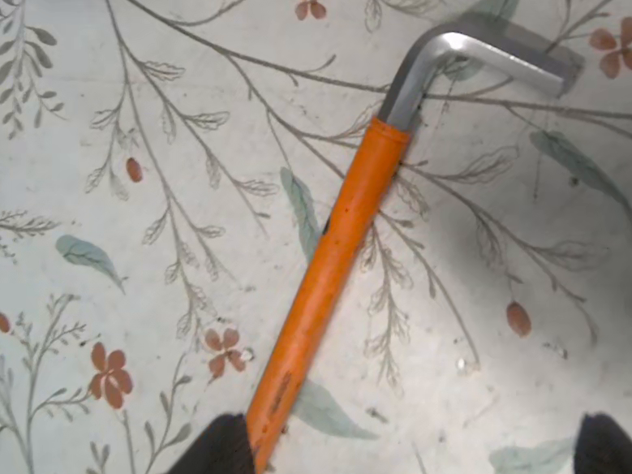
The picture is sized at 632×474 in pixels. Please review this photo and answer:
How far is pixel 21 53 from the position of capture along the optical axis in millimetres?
210

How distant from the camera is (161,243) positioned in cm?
19.0

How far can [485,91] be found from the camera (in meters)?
0.14

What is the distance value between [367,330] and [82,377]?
0.11 metres

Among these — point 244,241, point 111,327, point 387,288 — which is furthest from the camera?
point 111,327

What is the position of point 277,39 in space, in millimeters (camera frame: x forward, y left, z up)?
(162, 11, 56)

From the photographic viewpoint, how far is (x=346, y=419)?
0.545ft

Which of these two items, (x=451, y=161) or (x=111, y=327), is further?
(x=111, y=327)

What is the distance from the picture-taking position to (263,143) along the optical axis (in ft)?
0.55

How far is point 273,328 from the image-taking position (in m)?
0.17

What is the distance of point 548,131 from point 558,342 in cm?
5.0

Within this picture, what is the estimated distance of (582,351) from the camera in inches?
5.23

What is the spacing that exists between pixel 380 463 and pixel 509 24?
11.8 centimetres

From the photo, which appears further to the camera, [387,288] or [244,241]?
[244,241]

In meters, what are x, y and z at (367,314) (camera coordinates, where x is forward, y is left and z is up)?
(0.159, -0.016, -0.020)

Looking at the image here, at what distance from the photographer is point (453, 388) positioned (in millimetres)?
150

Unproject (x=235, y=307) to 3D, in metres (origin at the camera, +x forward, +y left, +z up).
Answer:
(0.180, 0.023, -0.019)

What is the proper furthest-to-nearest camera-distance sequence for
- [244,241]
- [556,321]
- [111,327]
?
[111,327] → [244,241] → [556,321]

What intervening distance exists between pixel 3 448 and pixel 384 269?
160 mm

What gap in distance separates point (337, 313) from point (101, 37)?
4.65 inches

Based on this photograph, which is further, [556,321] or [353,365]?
[353,365]

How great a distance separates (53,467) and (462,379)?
0.15 m

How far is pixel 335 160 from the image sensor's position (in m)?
0.16
